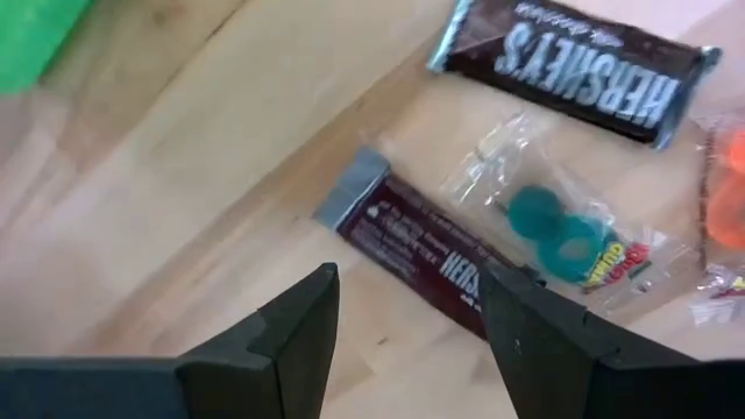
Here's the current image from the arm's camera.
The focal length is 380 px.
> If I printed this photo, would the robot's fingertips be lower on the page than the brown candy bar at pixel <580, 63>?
Yes.
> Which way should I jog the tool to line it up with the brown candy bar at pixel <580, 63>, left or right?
The brown candy bar at pixel <580, 63>? right.
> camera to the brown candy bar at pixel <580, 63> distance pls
10.8 centimetres.
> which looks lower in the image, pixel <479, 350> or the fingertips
Pixel <479, 350> is lower in the image.
